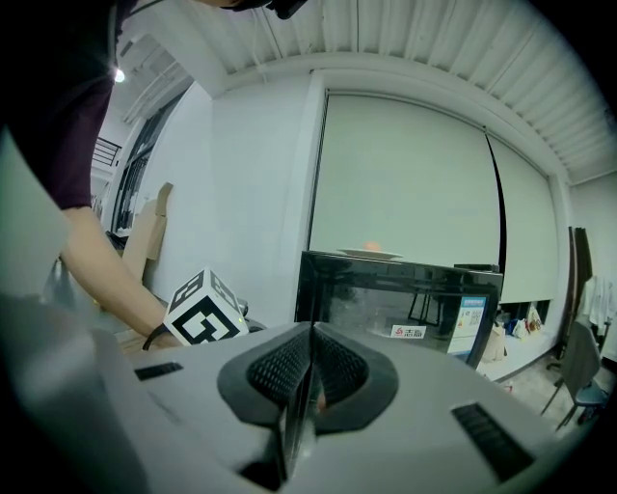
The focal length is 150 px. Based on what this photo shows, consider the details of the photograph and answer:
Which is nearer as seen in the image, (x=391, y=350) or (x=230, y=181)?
(x=391, y=350)

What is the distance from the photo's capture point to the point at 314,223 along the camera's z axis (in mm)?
942

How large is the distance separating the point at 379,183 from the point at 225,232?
1.093 m

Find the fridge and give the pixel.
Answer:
(395, 289)

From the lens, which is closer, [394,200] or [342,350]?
[342,350]

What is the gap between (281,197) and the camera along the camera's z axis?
813 millimetres

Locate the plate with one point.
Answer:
(372, 254)

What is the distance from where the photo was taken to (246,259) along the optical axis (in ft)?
2.793

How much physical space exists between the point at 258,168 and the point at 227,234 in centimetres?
48.6

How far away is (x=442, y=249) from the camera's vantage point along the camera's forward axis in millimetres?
838

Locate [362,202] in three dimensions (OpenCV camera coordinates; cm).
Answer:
(33.2, -30.6, 91.0)

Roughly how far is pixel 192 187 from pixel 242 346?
1416 mm

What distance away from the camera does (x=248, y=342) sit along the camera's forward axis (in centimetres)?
7.1

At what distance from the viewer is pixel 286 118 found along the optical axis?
83.5 cm

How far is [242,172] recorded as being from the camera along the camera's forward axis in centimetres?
87.6

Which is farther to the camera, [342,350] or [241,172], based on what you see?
[241,172]

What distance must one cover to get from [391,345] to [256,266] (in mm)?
857

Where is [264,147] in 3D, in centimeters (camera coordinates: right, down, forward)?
(-32.2, -69.2, 85.2)

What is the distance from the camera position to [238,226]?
0.867m
